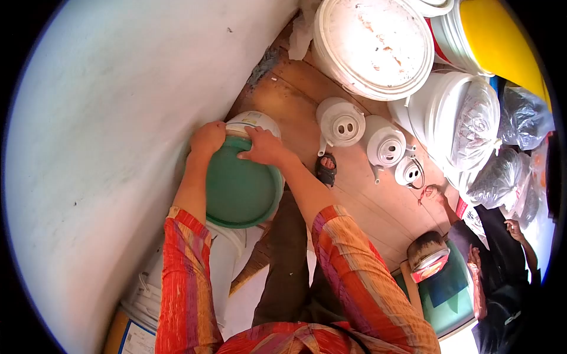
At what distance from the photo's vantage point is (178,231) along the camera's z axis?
0.258 meters

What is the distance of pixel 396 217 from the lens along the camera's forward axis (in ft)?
3.424

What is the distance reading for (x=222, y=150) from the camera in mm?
436

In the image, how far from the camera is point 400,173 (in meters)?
0.665

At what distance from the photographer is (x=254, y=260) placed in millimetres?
832

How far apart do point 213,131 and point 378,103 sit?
0.700m

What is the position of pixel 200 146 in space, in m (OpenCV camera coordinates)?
(-0.179, -0.068, 0.360)

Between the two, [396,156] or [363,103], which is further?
[363,103]

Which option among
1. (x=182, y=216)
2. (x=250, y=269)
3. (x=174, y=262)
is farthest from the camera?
(x=250, y=269)

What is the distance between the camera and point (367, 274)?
198 mm

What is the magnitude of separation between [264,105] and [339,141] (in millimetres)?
345

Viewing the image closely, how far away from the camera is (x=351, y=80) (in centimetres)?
32.4

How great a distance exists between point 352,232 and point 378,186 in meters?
0.786

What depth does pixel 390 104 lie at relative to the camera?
646 millimetres

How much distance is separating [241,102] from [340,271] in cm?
72.2

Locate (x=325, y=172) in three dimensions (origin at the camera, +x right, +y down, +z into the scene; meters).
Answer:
(0.199, -0.022, 0.836)

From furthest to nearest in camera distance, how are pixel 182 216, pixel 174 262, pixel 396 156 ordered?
1. pixel 396 156
2. pixel 182 216
3. pixel 174 262

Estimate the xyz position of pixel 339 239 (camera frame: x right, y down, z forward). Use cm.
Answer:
(8.3, 9.2, 24.9)

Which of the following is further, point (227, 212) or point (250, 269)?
point (250, 269)

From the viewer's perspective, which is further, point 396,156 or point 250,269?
point 250,269

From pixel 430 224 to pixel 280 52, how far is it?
1507mm

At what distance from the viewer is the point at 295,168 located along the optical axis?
0.354m

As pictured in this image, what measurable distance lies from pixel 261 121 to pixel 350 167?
490 mm
